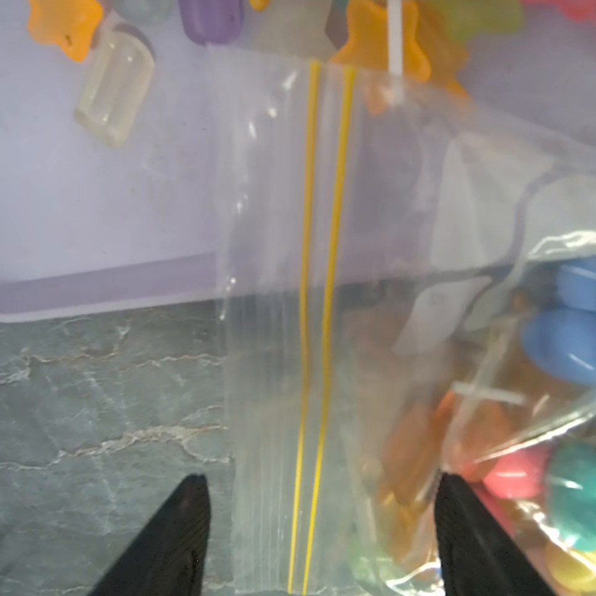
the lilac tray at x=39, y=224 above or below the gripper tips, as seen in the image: above
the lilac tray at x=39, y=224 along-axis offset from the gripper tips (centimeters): 6
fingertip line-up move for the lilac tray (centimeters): 9 left, then 4 up
